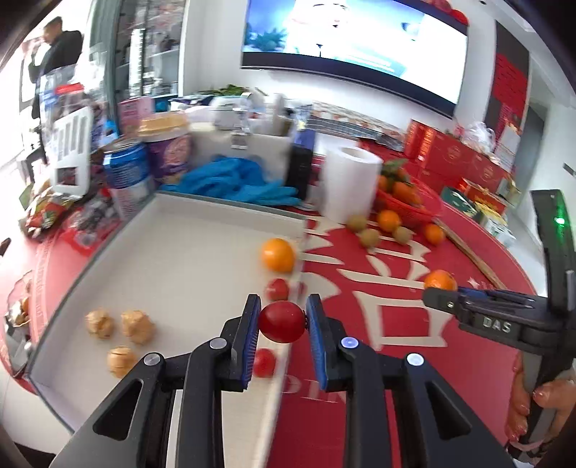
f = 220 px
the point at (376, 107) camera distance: 1.50 metres
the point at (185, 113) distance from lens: 0.25 metres
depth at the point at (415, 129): 1.27 metres
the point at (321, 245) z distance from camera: 0.28 metres
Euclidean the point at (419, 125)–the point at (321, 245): 1.56 metres
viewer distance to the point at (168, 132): 0.24 metres
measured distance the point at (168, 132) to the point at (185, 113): 0.04 metres
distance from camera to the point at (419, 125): 1.23 metres
